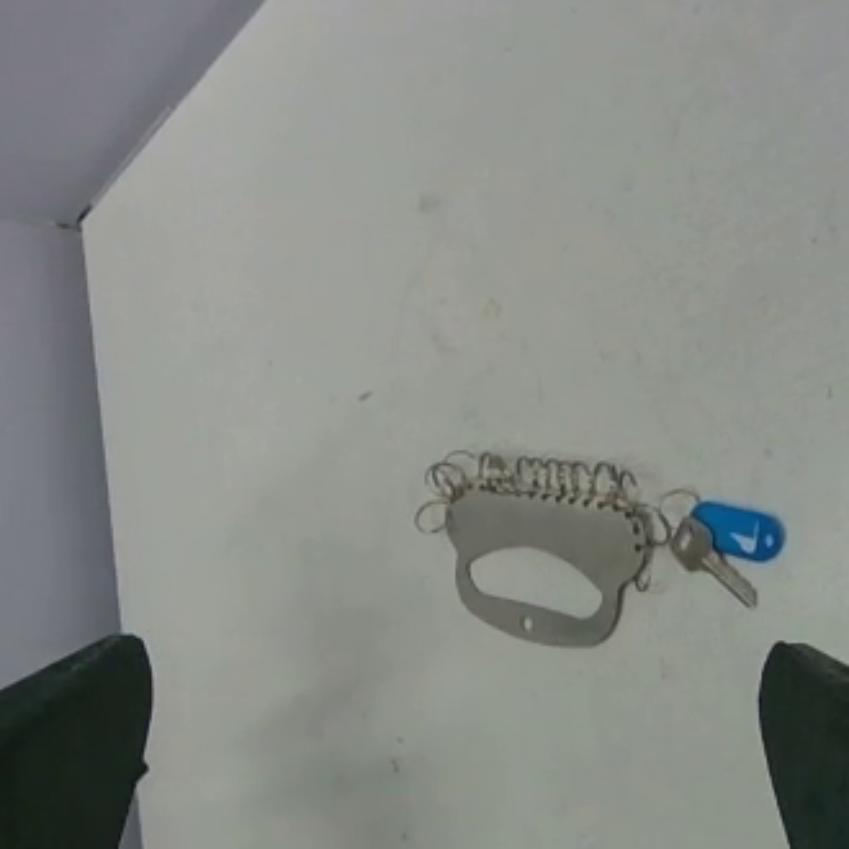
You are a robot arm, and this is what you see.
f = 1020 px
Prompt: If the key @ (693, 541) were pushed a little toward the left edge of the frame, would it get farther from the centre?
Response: no

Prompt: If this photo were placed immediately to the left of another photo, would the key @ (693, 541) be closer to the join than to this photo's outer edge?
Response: yes

